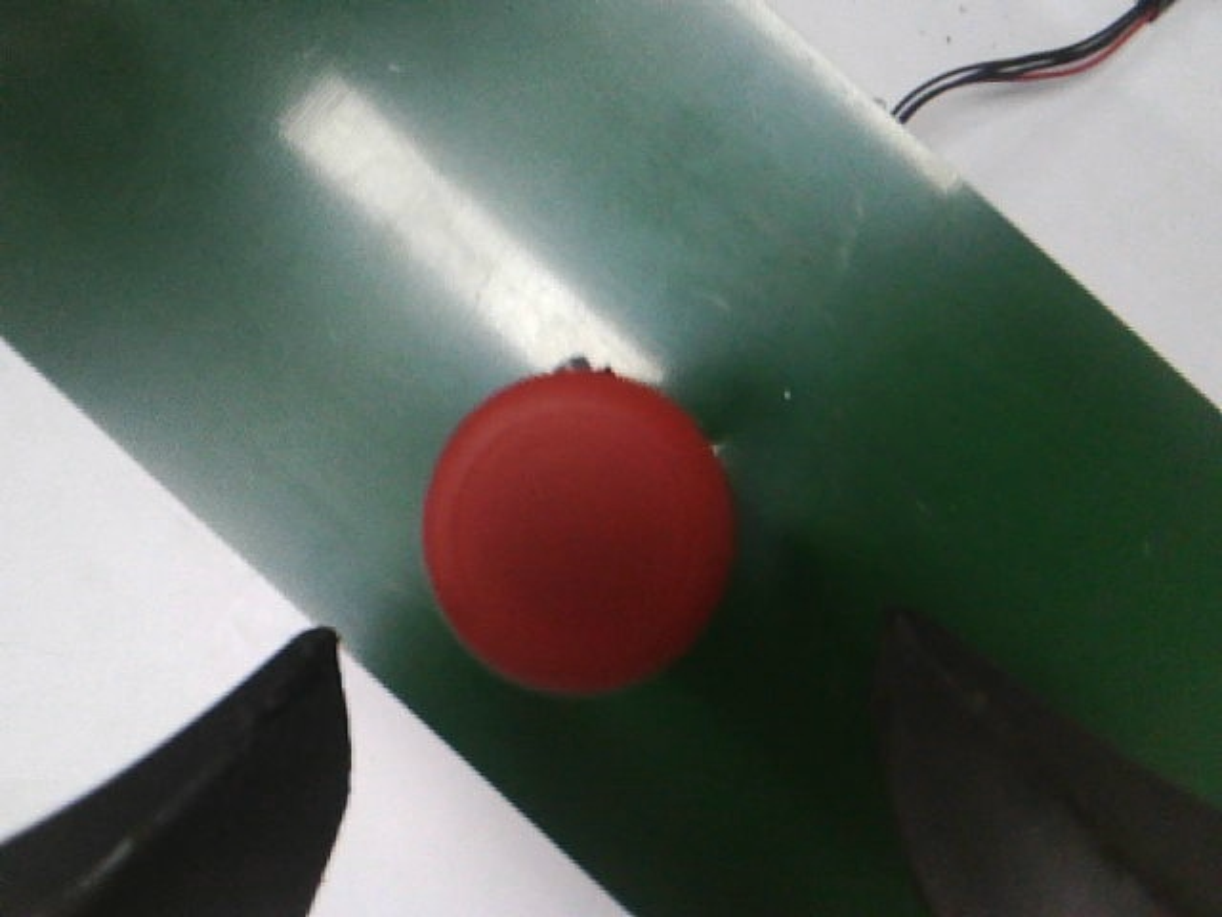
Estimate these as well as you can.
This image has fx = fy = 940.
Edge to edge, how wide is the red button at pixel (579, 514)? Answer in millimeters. 42 mm
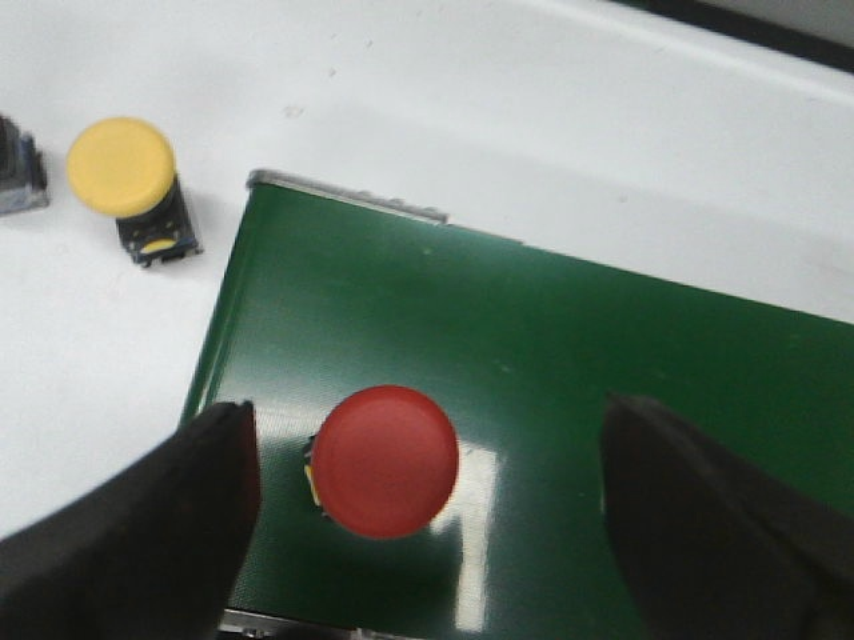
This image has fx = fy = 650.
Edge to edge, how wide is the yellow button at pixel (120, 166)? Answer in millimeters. 38 mm
